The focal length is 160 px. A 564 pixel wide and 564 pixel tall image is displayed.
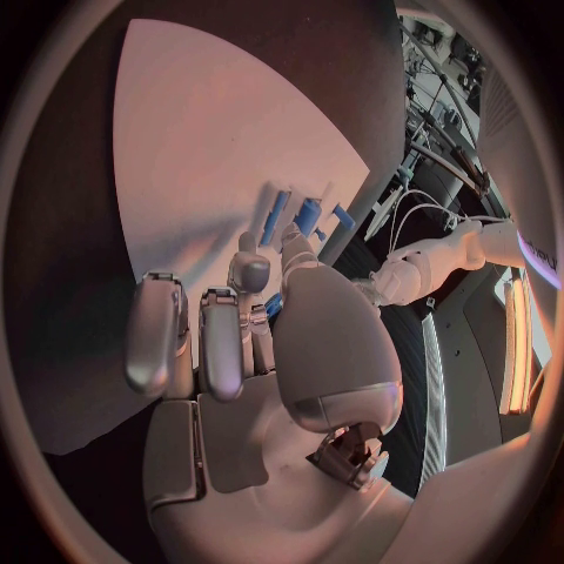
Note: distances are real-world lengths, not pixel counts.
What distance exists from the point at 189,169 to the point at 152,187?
0.023 m

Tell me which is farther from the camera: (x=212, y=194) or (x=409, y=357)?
(x=409, y=357)

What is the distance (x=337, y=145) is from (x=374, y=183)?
0.326m

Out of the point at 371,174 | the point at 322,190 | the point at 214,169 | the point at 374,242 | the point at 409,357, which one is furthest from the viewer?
the point at 374,242

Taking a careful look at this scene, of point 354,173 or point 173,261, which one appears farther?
point 354,173

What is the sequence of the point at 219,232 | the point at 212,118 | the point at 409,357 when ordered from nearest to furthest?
the point at 212,118 → the point at 219,232 → the point at 409,357

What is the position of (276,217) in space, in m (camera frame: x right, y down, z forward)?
(0.000, -0.049, 0.145)

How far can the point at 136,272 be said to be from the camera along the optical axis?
0.084 meters

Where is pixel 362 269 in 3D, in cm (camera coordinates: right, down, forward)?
(111.1, -12.6, 186.7)

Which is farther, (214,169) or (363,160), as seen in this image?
(363,160)

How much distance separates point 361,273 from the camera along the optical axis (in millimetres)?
1808

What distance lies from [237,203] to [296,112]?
0.243 feet

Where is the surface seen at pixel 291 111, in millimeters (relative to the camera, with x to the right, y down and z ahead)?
(11, -99, 88)

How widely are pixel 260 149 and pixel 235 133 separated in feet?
0.079

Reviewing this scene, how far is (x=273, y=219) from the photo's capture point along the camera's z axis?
0.143 m

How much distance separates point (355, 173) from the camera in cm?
23.1

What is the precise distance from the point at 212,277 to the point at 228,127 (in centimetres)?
11.5

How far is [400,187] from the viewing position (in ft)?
3.509

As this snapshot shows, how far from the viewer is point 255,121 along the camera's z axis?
7.9 centimetres

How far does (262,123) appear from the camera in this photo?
83 mm

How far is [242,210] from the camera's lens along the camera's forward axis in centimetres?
12.6

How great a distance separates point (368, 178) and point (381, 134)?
0.103 meters

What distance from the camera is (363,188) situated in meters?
0.328
